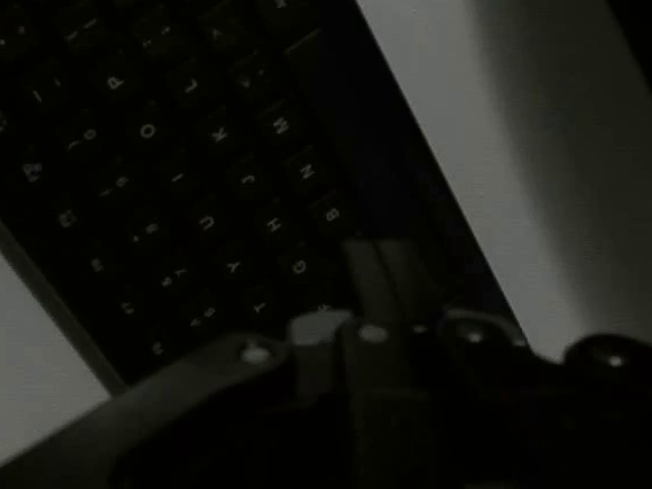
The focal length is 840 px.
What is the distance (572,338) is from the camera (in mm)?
370

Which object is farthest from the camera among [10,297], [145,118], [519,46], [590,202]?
[590,202]

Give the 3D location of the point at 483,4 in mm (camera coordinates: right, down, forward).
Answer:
(55, -85, 305)

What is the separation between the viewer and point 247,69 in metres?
0.271

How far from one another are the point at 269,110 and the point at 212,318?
7.5cm

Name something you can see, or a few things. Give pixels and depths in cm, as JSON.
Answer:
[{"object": "keyboard", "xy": [172, 173], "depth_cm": 27.3}]

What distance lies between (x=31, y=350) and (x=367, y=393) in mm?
225

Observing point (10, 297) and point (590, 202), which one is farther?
point (590, 202)

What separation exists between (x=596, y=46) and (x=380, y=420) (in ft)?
0.858

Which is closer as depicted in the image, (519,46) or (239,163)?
(239,163)

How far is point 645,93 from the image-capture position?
34.0cm

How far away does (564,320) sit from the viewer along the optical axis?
366 millimetres

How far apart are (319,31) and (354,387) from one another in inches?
7.48

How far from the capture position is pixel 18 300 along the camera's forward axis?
29.2 centimetres

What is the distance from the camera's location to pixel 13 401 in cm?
30.5

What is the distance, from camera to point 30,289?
0.958 feet

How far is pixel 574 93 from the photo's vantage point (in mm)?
329

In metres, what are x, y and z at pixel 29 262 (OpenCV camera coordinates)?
(-0.105, 0.006, 0.289)
